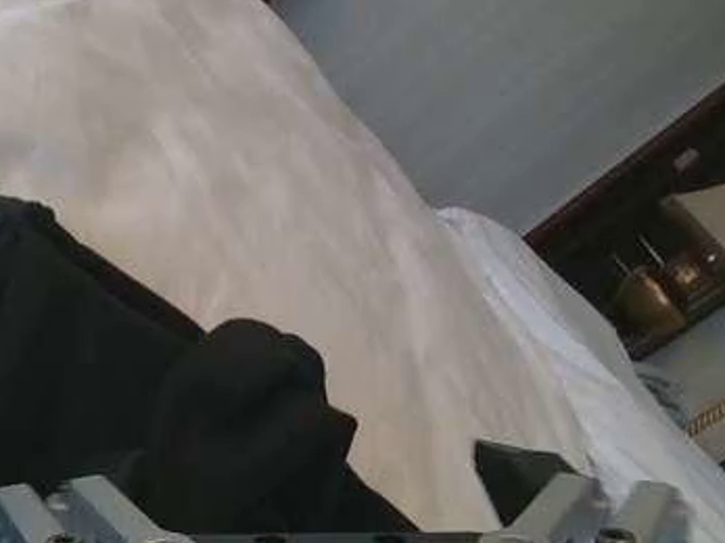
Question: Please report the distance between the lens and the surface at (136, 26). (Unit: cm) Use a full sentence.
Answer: Along the camera's viewing axis, the surface at (136, 26) is 61.6 centimetres out.

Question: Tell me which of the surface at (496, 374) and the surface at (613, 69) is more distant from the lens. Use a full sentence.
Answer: Comparing how far the surface at (496, 374) and the surface at (613, 69) are from the camera, the farther is the surface at (613, 69).

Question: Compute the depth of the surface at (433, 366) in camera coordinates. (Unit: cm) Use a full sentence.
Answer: The range from the camera to the surface at (433, 366) is 69.5 centimetres.

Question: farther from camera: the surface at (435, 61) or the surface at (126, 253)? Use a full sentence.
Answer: Of the surface at (435, 61) and the surface at (126, 253), the more distant from the viewpoint is the surface at (435, 61).

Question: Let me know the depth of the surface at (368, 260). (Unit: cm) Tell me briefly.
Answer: The scene depth at the surface at (368, 260) is 75.3 centimetres.

